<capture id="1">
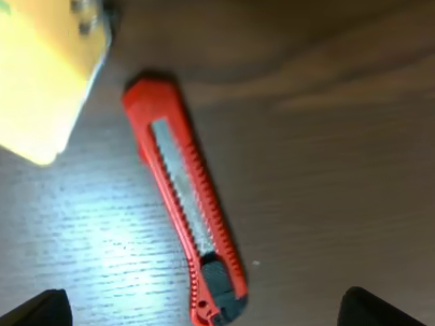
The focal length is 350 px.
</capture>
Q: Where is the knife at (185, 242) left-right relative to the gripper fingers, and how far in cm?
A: left by 1.0
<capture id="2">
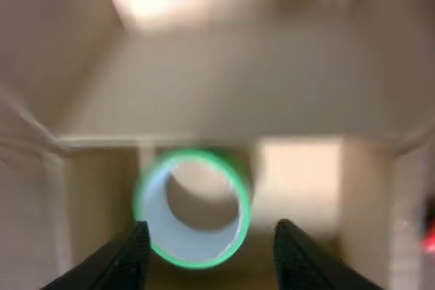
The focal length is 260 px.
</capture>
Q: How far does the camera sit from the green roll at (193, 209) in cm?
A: 25.0
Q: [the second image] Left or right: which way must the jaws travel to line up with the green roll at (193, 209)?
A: left
